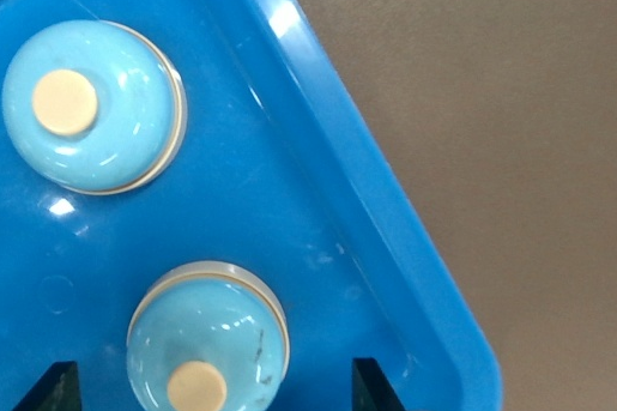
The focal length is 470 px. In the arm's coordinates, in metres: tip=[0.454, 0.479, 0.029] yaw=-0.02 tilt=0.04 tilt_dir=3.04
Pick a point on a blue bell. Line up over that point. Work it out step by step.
Blue bell: pixel (205, 349)
Spot straight below the gripper: (215, 368)
Gap right in the image ~ -0.003 m
Gap up in the image ~ 0.009 m
Image right, in the arm's axes = (cos(yaw), sin(yaw)) = (cos(-0.02), sin(-0.02)) = (1.000, -0.020)
Image up, in the arm's axes = (-sin(yaw), cos(yaw)) = (0.020, 1.000)
Move = gap right * image right + gap up * image up = -0.003 * (1.000, -0.020) + 0.009 * (0.020, 1.000) = (-0.003, 0.009) m
Goal = tip + move = (0.454, 0.479) + (-0.003, 0.009) = (0.451, 0.488) m
Distance to move = sqrt((-0.003)**2 + 0.009**2) = 0.009 m
Lined up to begin with (within 0.02 m)? 0.009 < 0.02, so yes
